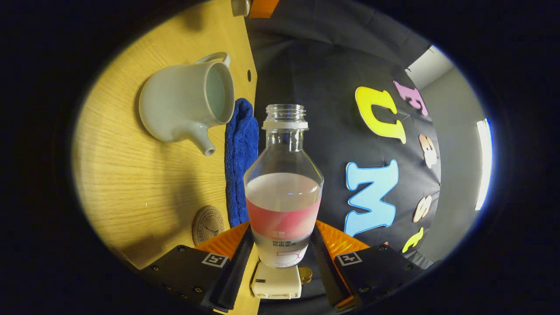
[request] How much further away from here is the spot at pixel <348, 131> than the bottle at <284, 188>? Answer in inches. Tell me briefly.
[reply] Estimated 16.4 inches.
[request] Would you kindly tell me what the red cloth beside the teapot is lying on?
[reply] The cloth beside the teapot is actually blue, not red, and it lies along the edge of the wooden surface.
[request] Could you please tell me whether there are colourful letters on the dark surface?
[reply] Yes, there are several colourful letters on the dark surface.
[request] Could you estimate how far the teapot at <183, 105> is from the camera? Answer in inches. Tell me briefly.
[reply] It's about 2.2 inches away.
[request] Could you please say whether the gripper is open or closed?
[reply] It looks open, around the bottle.
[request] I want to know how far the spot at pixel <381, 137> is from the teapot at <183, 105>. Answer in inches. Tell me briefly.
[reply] It comes to 25.6 inches.
